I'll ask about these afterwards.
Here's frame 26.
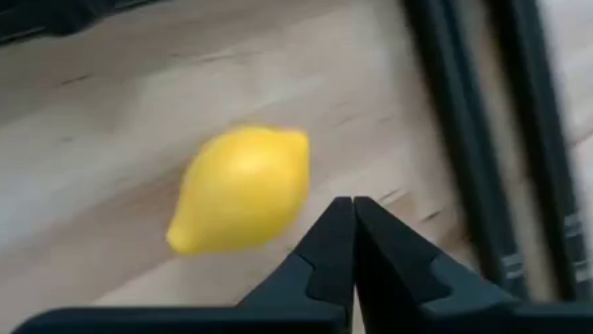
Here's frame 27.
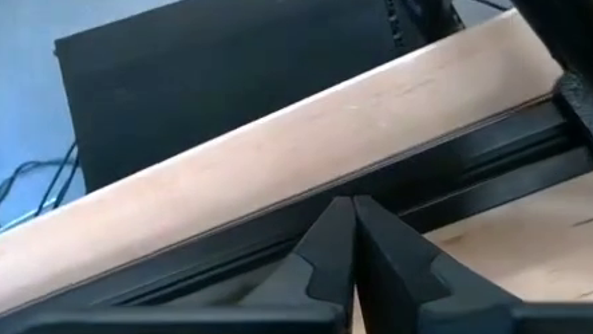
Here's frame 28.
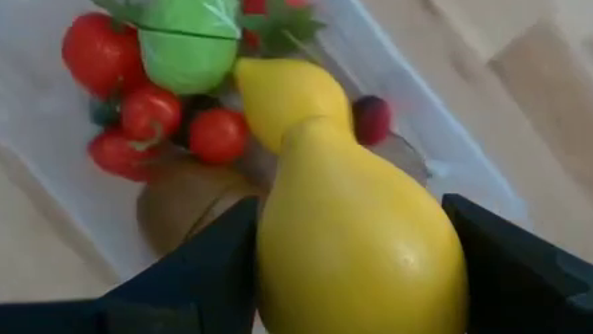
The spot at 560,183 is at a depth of twenty-two centimetres.
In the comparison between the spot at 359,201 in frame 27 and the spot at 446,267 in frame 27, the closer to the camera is the spot at 446,267 in frame 27.
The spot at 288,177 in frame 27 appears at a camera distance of thirteen centimetres.
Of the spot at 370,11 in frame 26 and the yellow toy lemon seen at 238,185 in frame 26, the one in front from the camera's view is the yellow toy lemon seen at 238,185 in frame 26.
